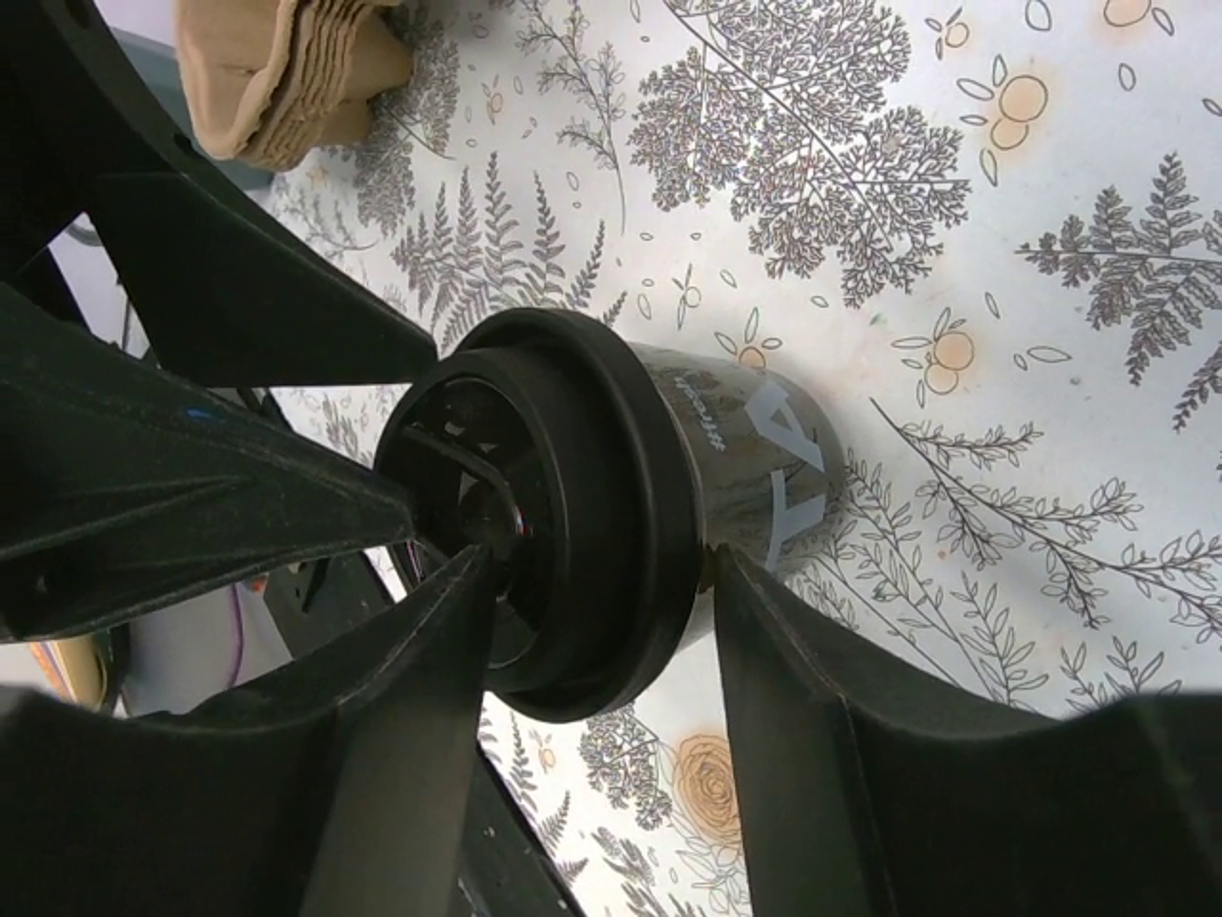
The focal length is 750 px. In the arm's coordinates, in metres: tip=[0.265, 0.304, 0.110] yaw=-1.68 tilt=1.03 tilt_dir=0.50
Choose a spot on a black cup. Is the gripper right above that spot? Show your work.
Black cup: at (587, 453)
Going straight down, the gripper lands at: (604, 563)
Offset right in the image ≈ 0.008 m (measured parallel to the ground, though from here the point appears left of the landing spot)
Offset up in the image ≈ 0.023 m
Image right, in the arm's axes = (cos(yaw), sin(yaw)) = (cos(-1.68), sin(-1.68)) = (-0.109, -0.994)
Image up, in the arm's axes = (-sin(yaw), cos(yaw)) = (0.994, -0.109)
Move = offset right * image right + offset up * image up = 0.008 * (-0.109, -0.994) + 0.023 * (0.994, -0.109) = (0.022, -0.010) m
New position = tip + move = (0.265, 0.304) + (0.022, -0.010) = (0.287, 0.294) m
Distance to move = sqrt(0.022^2 + (-0.010)^2) = 0.024 m
Lined up (within 0.02 m)? 0.024 >= 0.02, so no
